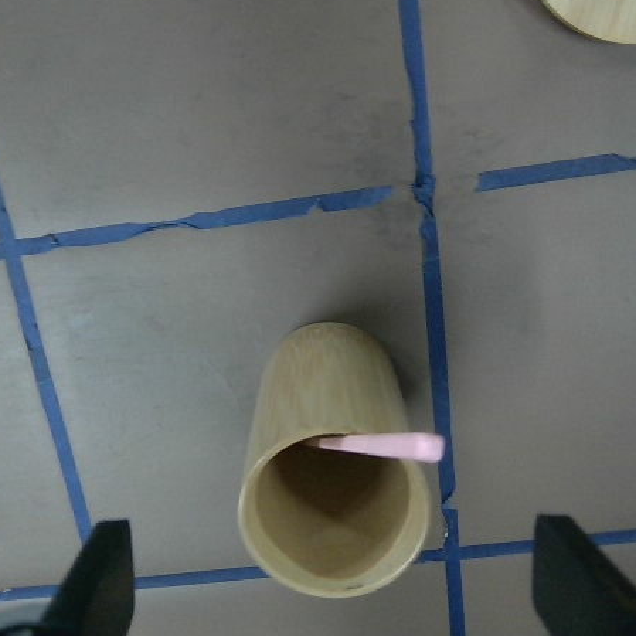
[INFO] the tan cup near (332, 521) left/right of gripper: Right.
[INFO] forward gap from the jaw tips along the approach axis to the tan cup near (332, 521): 16.3 centimeters.
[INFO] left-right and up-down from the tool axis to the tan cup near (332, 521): 1.3 centimeters right, 7.0 centimeters down.
